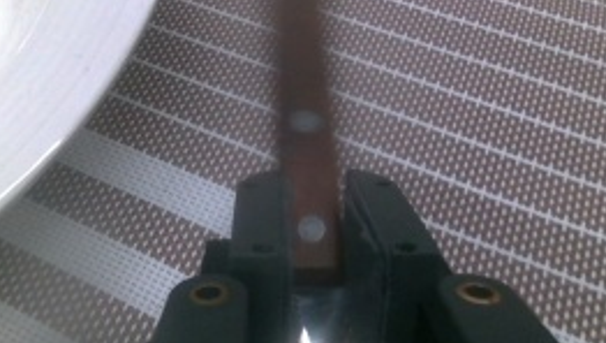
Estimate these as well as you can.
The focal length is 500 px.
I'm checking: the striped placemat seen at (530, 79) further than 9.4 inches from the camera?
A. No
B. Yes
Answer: A
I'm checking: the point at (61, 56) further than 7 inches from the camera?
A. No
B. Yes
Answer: A
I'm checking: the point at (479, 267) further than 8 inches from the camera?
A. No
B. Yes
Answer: A
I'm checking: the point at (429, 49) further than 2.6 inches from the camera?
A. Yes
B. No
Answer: A
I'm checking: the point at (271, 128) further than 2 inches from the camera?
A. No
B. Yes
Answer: B
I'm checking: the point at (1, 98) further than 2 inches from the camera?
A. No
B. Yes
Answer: B
